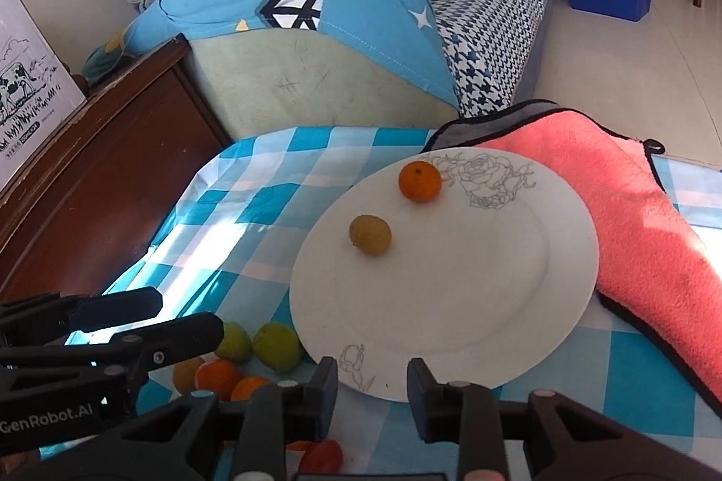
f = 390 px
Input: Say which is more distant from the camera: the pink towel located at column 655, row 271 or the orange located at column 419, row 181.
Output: the orange
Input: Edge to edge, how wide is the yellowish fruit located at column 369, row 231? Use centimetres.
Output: 3.1 centimetres
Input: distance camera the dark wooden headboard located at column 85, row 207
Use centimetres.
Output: 33.8 centimetres
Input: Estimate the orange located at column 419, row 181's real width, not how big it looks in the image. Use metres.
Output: 0.032 metres
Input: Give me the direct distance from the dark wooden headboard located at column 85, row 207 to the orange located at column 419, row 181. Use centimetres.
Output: 34.6 centimetres
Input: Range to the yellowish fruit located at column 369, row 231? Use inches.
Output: 10.4 inches
